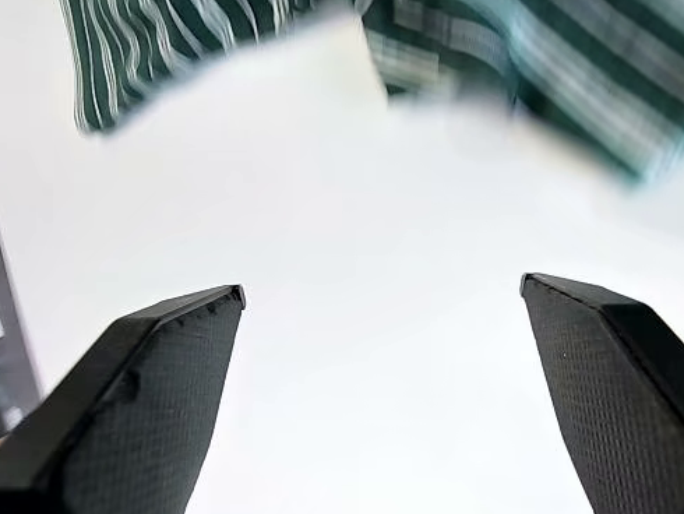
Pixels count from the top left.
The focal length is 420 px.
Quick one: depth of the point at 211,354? 84 millimeters.
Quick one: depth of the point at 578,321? 72 millimeters.
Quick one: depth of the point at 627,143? 140 millimeters.
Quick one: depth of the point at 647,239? 138 millimeters.
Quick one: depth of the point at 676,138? 133 millimeters.
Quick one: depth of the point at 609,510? 63 millimeters.
